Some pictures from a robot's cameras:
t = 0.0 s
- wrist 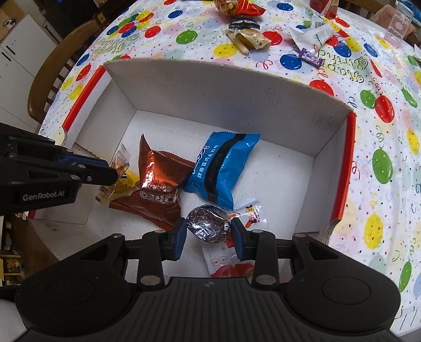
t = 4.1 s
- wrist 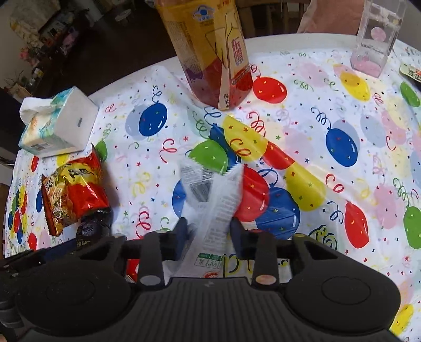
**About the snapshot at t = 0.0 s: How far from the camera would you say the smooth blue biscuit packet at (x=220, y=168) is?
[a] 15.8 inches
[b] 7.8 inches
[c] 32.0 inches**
[b]

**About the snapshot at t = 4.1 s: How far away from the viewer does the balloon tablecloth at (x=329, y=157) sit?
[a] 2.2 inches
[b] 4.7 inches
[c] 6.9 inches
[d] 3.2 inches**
[c]

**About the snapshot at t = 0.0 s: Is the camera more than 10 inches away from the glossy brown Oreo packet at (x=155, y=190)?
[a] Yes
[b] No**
[b]

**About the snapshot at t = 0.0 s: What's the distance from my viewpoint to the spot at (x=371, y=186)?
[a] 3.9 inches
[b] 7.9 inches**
[b]

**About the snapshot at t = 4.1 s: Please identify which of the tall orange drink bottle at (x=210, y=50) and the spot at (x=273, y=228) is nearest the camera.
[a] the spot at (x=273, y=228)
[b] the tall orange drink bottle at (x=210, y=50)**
[b]

